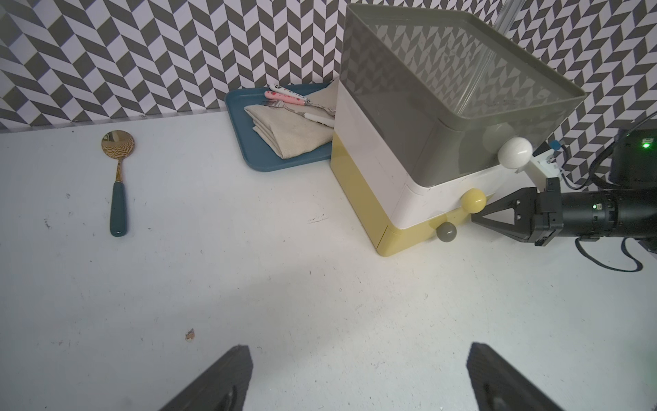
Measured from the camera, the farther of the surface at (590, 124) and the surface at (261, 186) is the surface at (590, 124).
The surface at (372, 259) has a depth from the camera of 34.5 centimeters.
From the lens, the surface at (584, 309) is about 36.6 centimeters away.
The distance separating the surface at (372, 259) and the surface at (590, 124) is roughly 64.6 centimeters.
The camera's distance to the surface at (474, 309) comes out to 33.3 centimeters.
